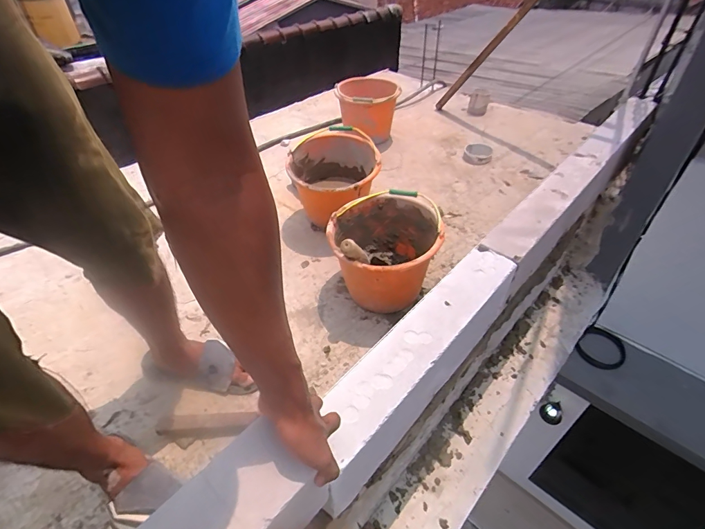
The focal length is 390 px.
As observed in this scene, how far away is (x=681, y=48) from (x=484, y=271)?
5.646 feet

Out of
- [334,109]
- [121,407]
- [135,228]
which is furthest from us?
[334,109]

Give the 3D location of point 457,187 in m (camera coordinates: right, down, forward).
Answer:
(0.417, -0.303, 1.540)

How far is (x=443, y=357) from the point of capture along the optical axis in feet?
2.65

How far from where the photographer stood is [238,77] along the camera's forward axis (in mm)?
281

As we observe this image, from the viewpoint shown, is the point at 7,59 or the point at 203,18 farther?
the point at 7,59

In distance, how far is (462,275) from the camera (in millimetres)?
872

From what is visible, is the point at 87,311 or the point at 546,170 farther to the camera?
the point at 546,170

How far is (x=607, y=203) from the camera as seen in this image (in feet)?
5.01

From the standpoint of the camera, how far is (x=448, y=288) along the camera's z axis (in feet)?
2.77

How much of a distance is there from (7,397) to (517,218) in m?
1.03

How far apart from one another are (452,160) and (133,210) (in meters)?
1.45

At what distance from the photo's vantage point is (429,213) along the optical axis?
1056 mm

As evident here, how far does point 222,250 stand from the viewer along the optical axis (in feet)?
1.06

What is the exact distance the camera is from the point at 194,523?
1.350ft

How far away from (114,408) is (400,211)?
2.842 feet

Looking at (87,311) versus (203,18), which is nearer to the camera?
(203,18)

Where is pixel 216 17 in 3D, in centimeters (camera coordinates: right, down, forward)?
(-8.0, -14.5, 23.0)

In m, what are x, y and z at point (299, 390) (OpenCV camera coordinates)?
(-0.056, 0.134, 0.417)

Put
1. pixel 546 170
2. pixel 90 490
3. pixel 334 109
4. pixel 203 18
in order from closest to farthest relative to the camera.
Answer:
pixel 203 18 < pixel 90 490 < pixel 546 170 < pixel 334 109

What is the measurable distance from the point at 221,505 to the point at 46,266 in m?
1.20

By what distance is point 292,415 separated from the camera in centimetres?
42.3

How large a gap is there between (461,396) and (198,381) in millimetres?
822
